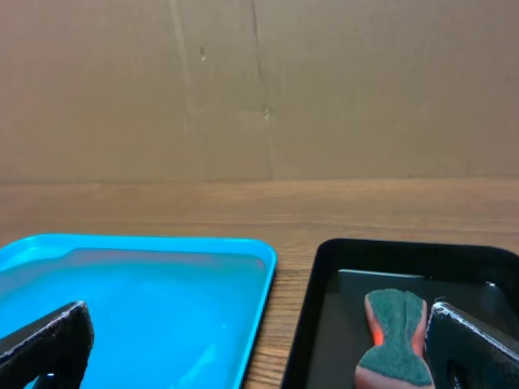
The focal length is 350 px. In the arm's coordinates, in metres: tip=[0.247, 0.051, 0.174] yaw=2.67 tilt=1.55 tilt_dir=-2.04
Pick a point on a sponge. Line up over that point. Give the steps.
Sponge: pixel (391, 367)
Spot straight below the gripper: below the image
Gap right in the image ~ 0.077 m
Gap up in the image ~ 0.101 m
Image right, in the arm's axes = (cos(yaw), sin(yaw)) = (cos(2.67), sin(2.67)) = (-0.891, 0.454)
Image up, in the arm's axes = (-sin(yaw), cos(yaw)) = (-0.454, -0.891)
Move = gap right * image right + gap up * image up = 0.077 * (-0.891, 0.454) + 0.101 * (-0.454, -0.891) = (-0.114, -0.055) m
Target = tip + move = (0.247, 0.051) + (-0.114, -0.055) = (0.133, -0.004) m
Length of the move = sqrt((-0.114)**2 + (-0.055)**2) = 0.127 m
Lined up before the move (within 0.02 m)? 0.127 >= 0.02, so no
